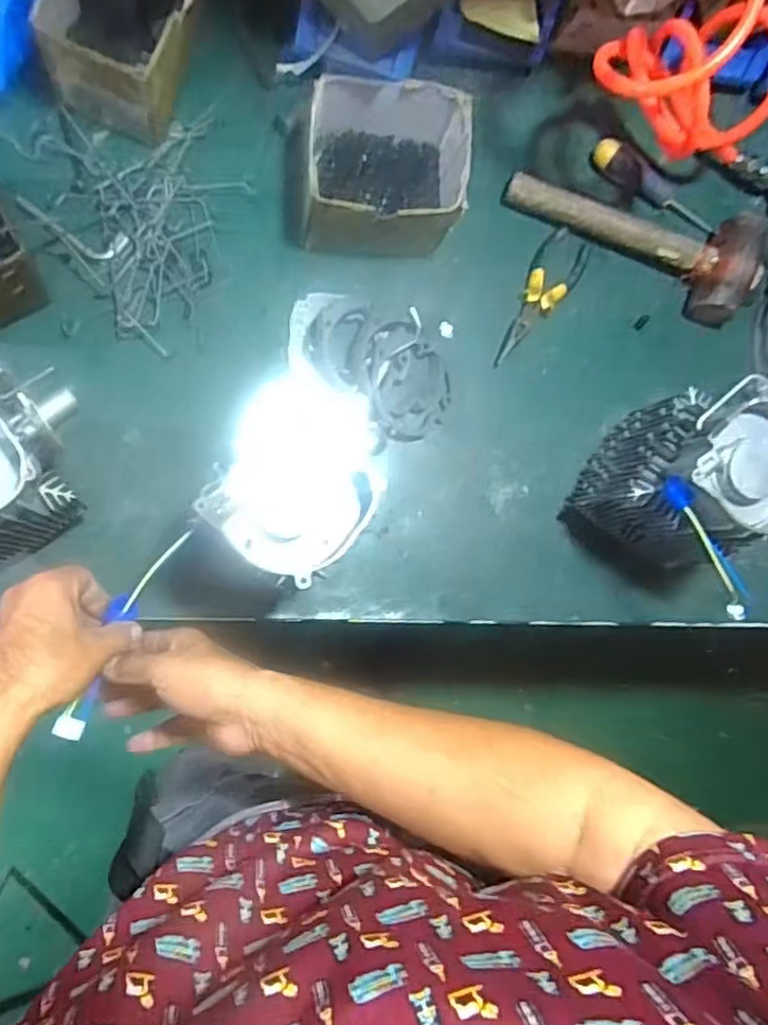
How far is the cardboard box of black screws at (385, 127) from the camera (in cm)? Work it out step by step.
Edges: (387, 82), (387, 258)
Actual size across the line of sight ≈ 17.0 cm
Size in pixels = 258 - 82 = 176 px
Focal length ≈ 660 px
Depth = focal length · actual size / size in pixels = 660 · 17.0 / 176 = 63.8 cm
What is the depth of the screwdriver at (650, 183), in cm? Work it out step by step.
Edges: (603, 138), (710, 238)
Actual size across the line of sight ≈ 15.6 cm
Size in pixels = √((710 - 603)² + (238 - 138)²) = 146 px
Depth = focal length · actual size / size in pixels = 660 · 15.6 / 146 = 70.5 cm
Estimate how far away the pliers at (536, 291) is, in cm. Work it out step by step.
Edges: (568, 233), (497, 366)
Actual size across the line of sight ≈ 16.1 cm
Size in pixels = √((568 - 497)² + (366 - 233)²) = 151 px
Depth = focal length · actual size / size in pixels = 660 · 16.1 / 151 = 70.4 cm
